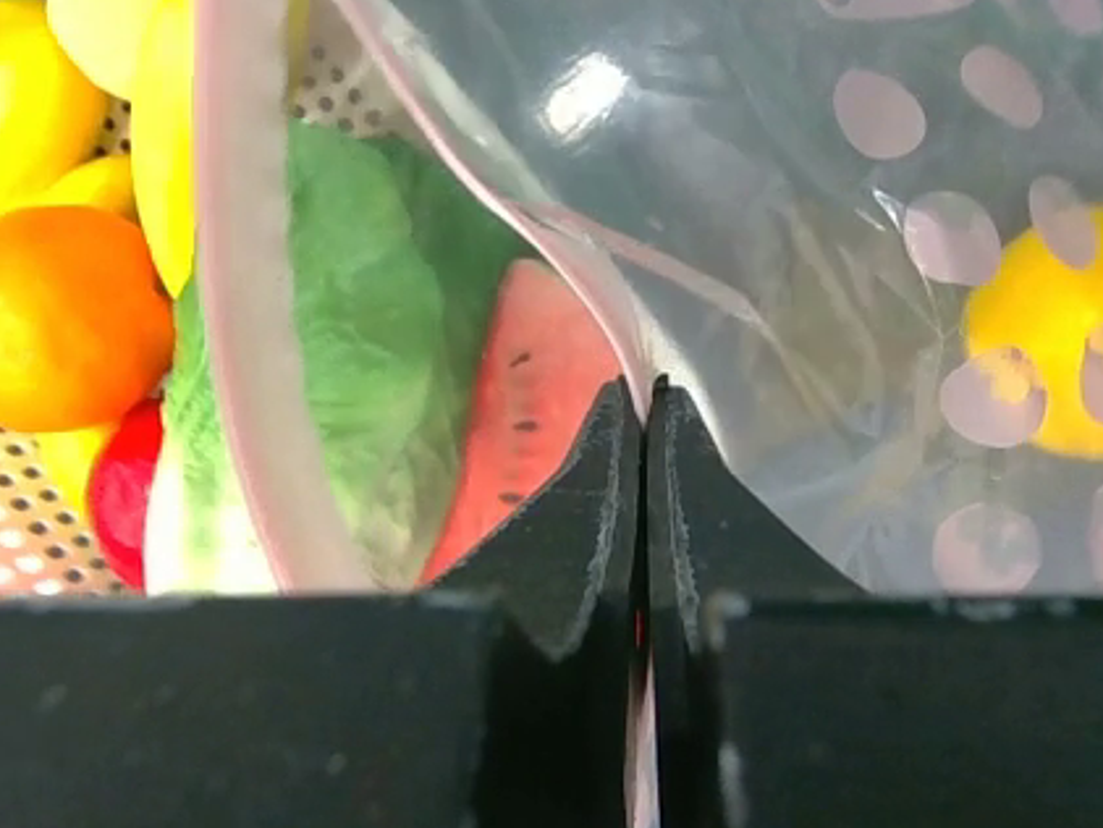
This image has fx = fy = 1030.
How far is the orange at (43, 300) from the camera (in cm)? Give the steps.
Real size ~ 7.4 cm
Edge pixels: (25, 208), (70, 429)
Apparent size = sqrt((70 - 25)**2 + (429 - 208)**2) = 226 px
Distance = focal length * real size / apparent size = 1030 * 7.4 / 226 = 33.7 cm
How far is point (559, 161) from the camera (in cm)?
30.3
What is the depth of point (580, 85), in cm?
31.7
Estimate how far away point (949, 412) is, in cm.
30.5
